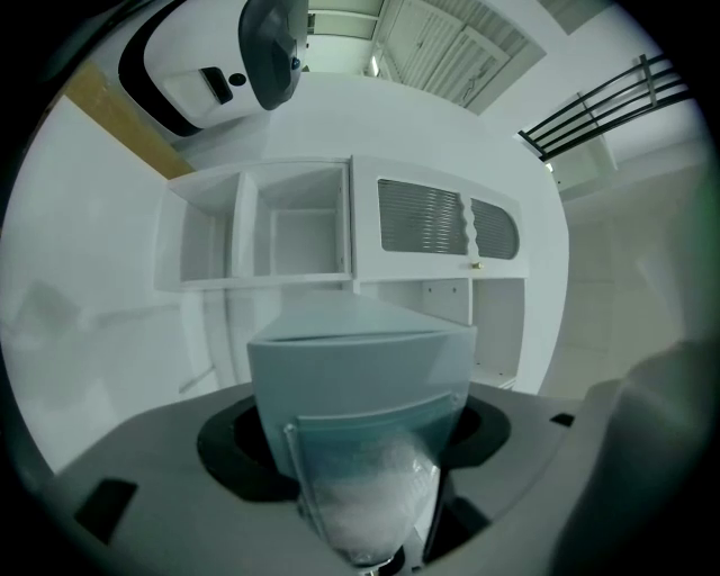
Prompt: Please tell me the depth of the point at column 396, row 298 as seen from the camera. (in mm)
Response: 638 millimeters

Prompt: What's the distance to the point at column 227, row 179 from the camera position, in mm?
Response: 316 millimeters

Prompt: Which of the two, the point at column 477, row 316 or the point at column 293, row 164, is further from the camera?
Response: the point at column 477, row 316

